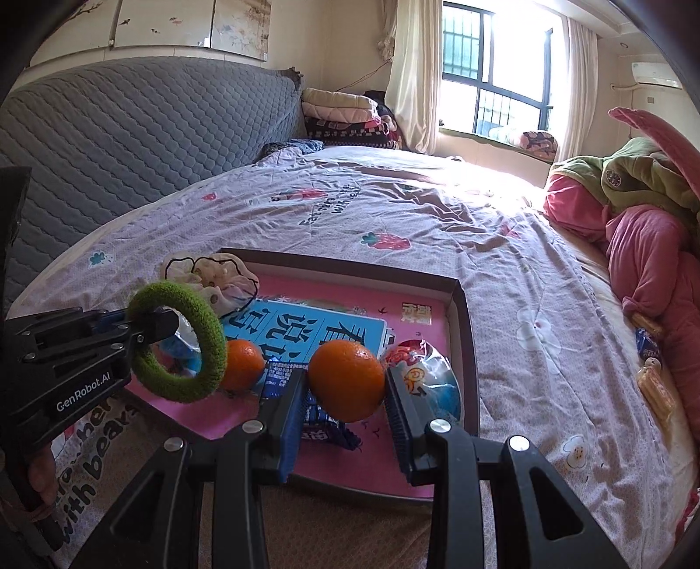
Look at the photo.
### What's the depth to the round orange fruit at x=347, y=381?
106 mm

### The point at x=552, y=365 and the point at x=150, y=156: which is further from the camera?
the point at x=150, y=156

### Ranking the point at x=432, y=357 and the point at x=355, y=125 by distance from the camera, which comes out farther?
the point at x=355, y=125

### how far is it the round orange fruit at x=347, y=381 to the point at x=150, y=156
945 mm

